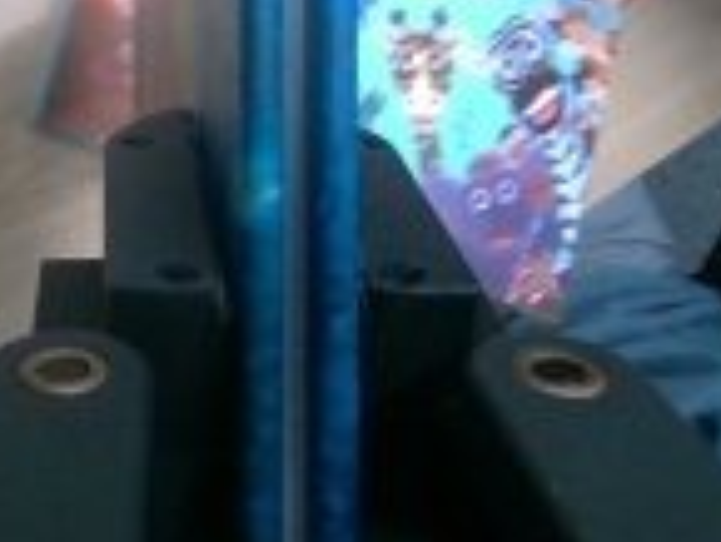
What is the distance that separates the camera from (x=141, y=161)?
0.104 m

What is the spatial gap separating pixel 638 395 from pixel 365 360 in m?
0.019

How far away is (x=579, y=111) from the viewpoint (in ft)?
1.686

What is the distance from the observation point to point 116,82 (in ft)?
1.301

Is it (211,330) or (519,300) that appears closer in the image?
(211,330)

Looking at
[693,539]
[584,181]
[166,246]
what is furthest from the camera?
[584,181]

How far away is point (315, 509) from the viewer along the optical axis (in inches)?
3.15

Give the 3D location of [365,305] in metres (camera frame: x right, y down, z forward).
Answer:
(0.000, 0.003, 0.083)

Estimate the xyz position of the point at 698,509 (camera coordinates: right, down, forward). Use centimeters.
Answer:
(1.8, 1.3, 6.7)

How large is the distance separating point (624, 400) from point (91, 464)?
3.6 cm

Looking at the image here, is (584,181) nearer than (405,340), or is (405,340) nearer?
(405,340)

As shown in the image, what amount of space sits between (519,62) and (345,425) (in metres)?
0.431

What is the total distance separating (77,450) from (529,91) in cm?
44.9

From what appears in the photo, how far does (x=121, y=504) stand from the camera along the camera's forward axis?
0.061 m

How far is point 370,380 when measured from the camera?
84 millimetres

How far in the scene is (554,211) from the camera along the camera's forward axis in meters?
0.505

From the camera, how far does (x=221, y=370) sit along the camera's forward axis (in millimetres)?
82

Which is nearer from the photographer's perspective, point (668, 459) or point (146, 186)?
point (668, 459)

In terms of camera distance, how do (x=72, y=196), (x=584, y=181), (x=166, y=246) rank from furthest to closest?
(x=584, y=181) > (x=72, y=196) > (x=166, y=246)

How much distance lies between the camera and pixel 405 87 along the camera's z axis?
45.5cm

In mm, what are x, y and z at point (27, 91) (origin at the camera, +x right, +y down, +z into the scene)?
(-120, -65, 375)

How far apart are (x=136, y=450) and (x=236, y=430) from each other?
0.017 meters
